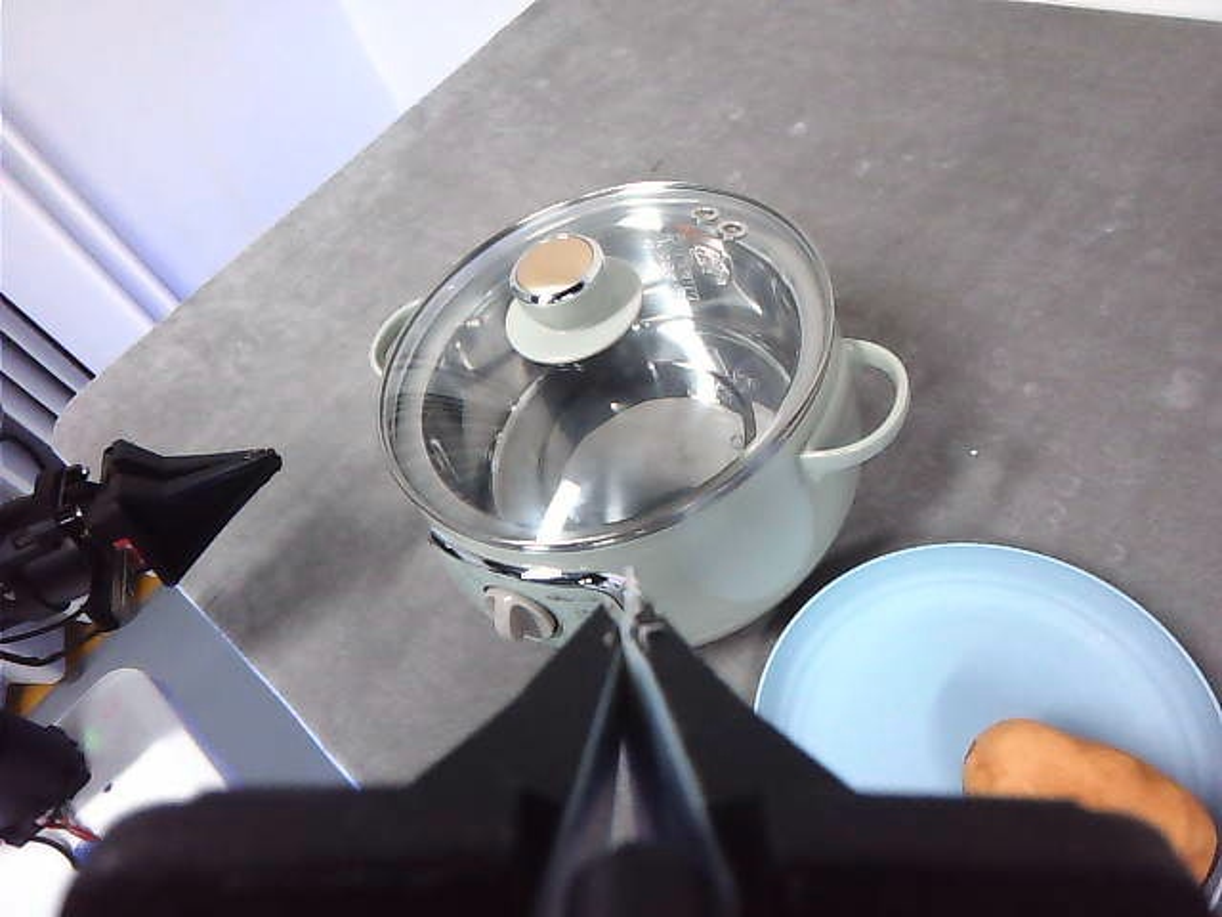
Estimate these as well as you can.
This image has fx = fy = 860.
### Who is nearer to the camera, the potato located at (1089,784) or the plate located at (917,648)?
potato

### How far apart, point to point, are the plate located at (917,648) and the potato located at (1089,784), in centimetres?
10.9

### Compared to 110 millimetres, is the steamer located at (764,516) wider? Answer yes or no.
Yes.

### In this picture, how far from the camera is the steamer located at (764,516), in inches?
15.5

